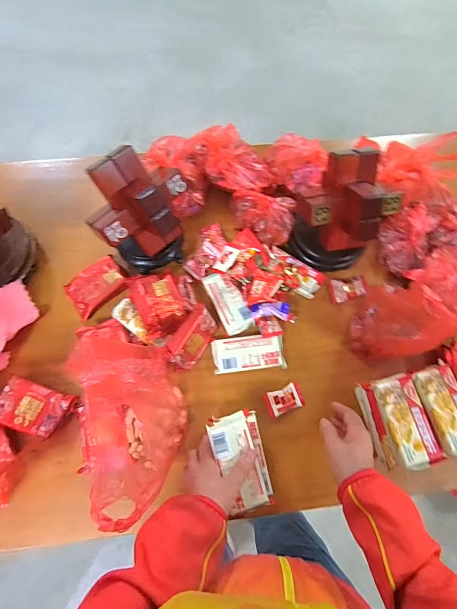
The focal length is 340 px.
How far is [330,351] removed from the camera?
66.9 centimetres

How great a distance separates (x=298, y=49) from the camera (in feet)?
6.838

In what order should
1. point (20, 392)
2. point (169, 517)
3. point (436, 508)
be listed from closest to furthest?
point (169, 517) < point (20, 392) < point (436, 508)

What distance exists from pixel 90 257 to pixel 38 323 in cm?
17.5

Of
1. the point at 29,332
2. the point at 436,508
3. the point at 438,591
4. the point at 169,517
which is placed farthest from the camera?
the point at 436,508

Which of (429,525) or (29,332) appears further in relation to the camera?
(429,525)

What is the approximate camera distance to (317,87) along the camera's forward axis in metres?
2.013

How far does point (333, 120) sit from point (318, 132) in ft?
0.344

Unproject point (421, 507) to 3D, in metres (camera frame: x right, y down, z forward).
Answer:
(0.761, 0.799, 1.333)

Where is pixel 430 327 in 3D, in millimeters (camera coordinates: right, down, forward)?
(319, 37, 535)

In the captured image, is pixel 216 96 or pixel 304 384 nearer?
pixel 304 384

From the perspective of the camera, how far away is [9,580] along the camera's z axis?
3.749 ft

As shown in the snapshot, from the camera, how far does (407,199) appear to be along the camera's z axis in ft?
2.299

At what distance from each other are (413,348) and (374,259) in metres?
0.240

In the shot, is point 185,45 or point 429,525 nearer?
point 429,525

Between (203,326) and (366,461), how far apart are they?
0.338m

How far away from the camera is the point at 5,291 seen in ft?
2.110

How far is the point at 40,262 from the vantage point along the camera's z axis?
707 mm

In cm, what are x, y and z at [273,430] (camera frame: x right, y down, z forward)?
(8.2, 23.2, 62.2)

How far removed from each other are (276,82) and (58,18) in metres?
1.432

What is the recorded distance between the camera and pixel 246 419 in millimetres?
554

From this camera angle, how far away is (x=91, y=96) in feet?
6.606

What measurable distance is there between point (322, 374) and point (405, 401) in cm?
15.5
